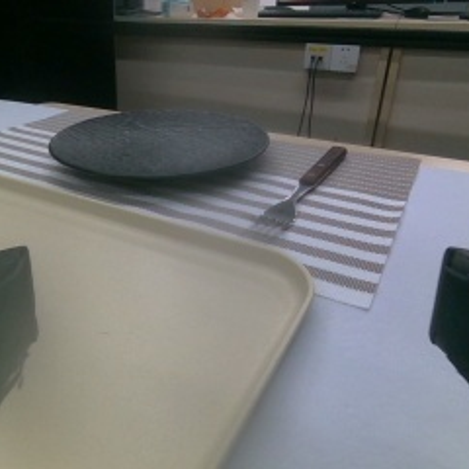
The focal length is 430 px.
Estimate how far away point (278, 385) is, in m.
0.18
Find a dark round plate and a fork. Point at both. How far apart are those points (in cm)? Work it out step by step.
Dark round plate: pixel (159, 143), depth ~ 44.0 cm
Fork: pixel (298, 196), depth ~ 33.3 cm
Offset across the image ~ 13.3 cm
Depth offset = 44.0 - 33.3 = 10.7 cm
Total distance = sqrt(offset across the image**2 + depth offset**2) = sqrt(13.3**2 + 10.7**2) = 17.1 cm
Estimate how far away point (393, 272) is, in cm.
24.6
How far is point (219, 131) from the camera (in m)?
0.45
